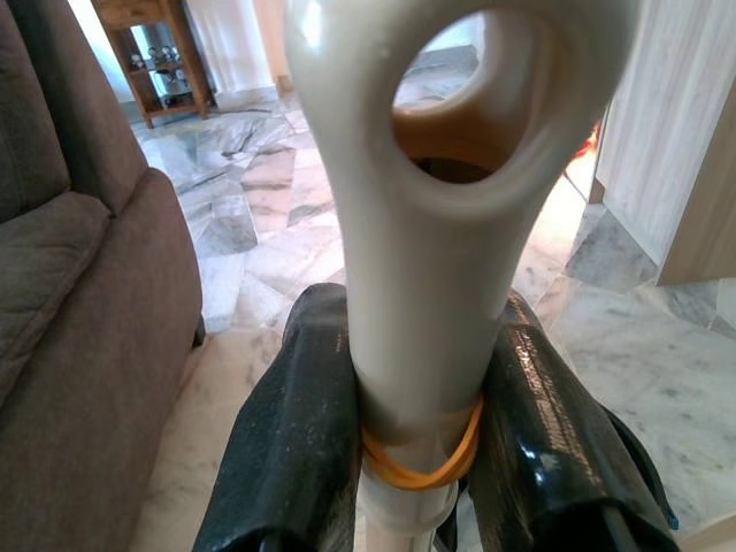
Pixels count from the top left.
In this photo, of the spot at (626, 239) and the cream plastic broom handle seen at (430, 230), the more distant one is the spot at (626, 239).
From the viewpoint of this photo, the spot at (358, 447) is 6.5 cm away.
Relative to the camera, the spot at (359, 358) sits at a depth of 6.5 cm.
